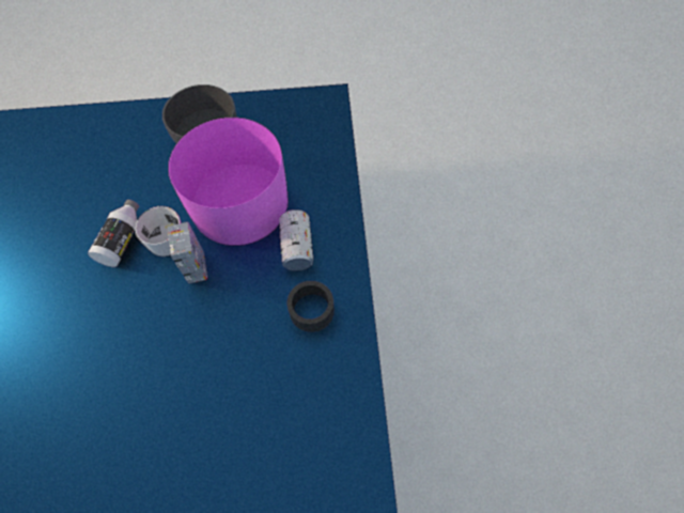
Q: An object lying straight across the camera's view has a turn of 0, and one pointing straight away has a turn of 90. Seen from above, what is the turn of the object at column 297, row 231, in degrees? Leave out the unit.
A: 84
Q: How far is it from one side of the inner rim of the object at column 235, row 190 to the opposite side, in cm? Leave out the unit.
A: 23.7
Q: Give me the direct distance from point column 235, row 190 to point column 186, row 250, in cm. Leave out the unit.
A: 27.2
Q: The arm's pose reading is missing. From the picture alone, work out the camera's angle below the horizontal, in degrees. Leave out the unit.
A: 62
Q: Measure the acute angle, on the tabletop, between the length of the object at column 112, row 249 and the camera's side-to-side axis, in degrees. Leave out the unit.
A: 75
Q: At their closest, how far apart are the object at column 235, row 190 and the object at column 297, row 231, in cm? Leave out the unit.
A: 0.8
